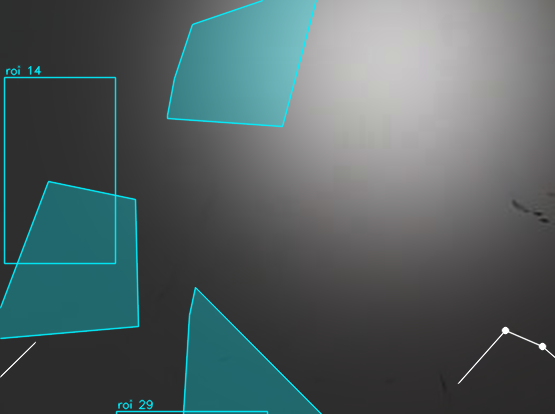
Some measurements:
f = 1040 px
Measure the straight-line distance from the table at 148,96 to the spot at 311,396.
0.16 m
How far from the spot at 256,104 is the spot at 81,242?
0.08 m
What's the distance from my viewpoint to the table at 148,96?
0.39 m
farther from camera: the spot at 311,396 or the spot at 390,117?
the spot at 390,117
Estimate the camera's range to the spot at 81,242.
0.34 m
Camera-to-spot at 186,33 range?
0.42 m
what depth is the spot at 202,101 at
0.39 m
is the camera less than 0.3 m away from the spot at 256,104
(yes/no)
no
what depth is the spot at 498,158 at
0.34 m
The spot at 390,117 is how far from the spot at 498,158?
0.04 m
